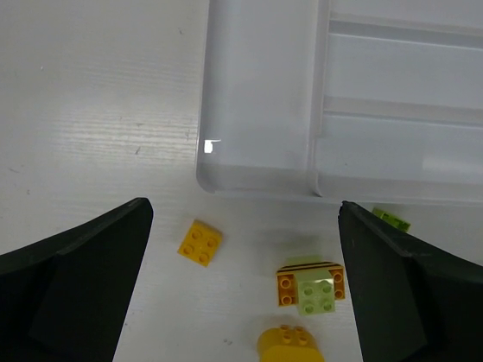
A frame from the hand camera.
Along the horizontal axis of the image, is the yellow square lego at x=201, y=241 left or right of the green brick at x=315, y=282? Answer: Left.
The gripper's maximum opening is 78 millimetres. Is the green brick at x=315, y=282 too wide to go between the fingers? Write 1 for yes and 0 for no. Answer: 0
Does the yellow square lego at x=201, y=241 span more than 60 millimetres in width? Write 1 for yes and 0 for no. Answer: 0
